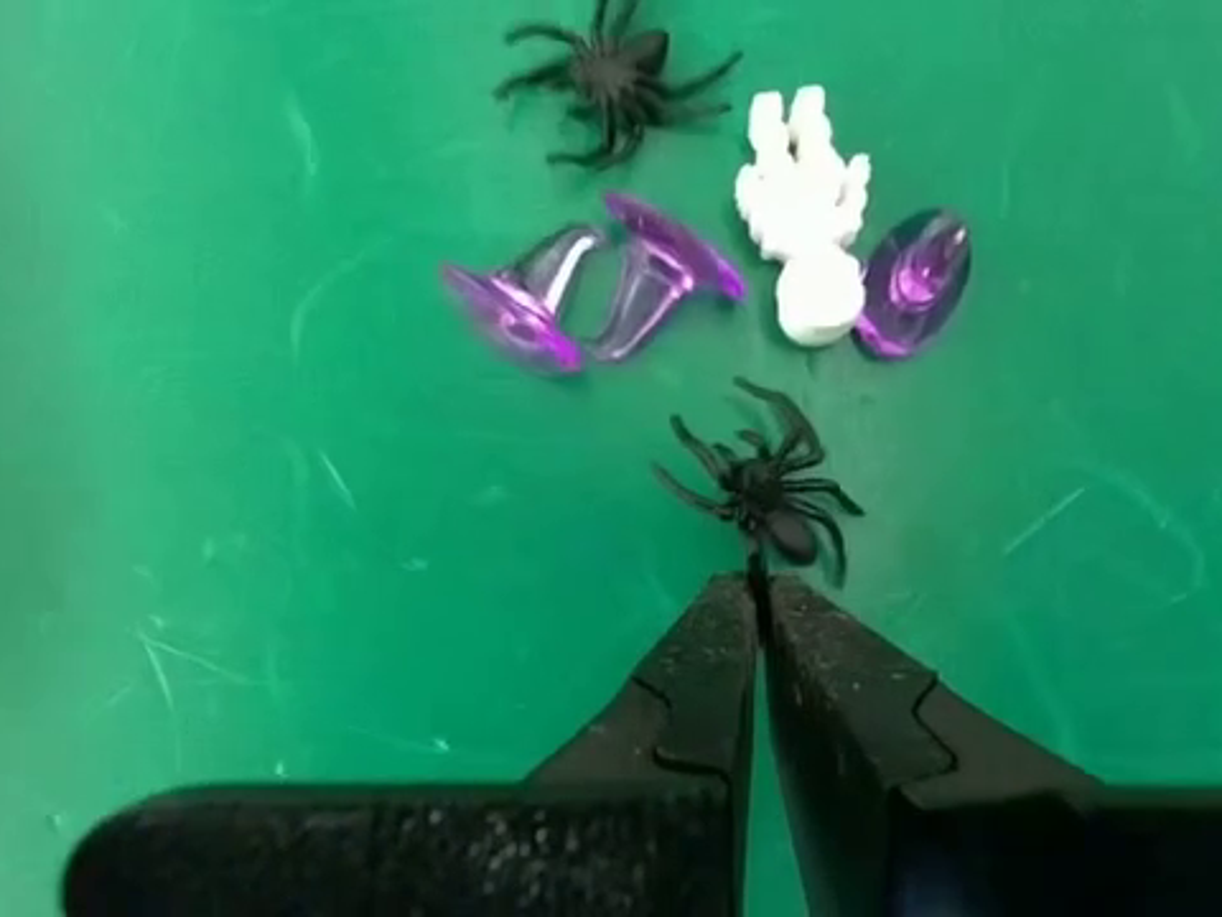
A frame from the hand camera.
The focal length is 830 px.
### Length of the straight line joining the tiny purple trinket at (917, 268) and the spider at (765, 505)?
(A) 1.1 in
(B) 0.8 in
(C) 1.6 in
(C) 1.6 in

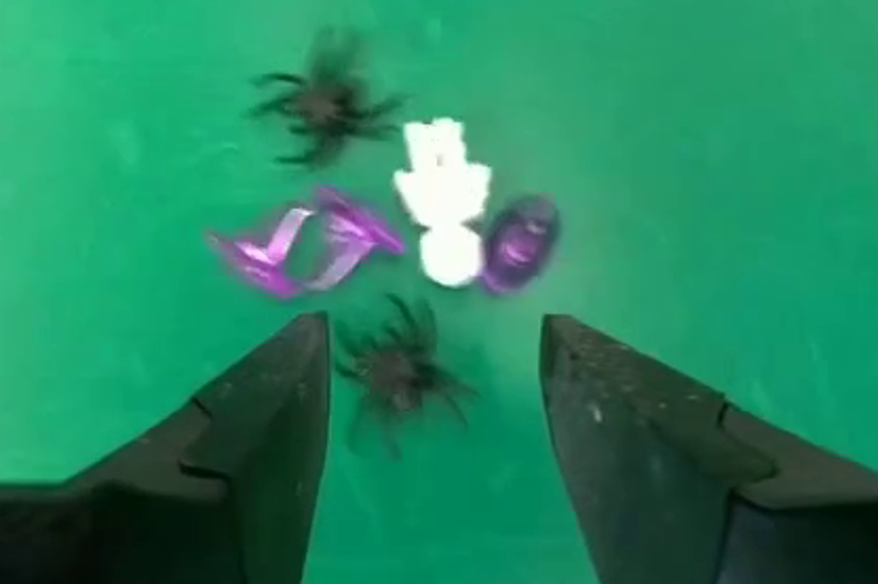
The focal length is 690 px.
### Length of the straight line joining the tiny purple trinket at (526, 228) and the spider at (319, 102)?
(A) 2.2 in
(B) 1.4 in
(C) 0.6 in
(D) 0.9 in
(A) 2.2 in

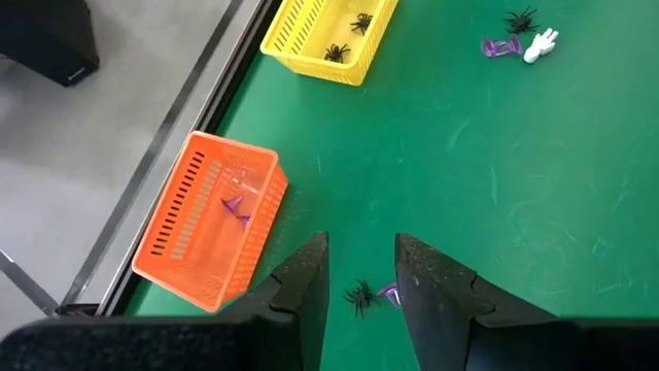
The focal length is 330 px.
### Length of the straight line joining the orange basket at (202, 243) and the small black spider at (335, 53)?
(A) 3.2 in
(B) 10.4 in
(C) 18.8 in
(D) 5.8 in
(B) 10.4 in

